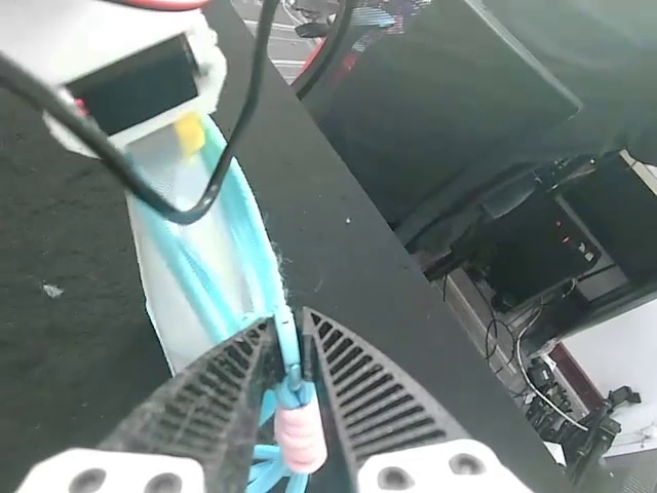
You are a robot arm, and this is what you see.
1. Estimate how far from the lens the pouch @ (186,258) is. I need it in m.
0.163
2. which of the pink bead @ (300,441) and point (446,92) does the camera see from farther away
point (446,92)
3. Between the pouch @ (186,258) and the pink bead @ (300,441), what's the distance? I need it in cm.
7.2
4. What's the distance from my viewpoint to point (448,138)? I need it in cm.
72.5
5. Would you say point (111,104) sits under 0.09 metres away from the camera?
No.
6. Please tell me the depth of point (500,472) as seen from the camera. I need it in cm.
7.5
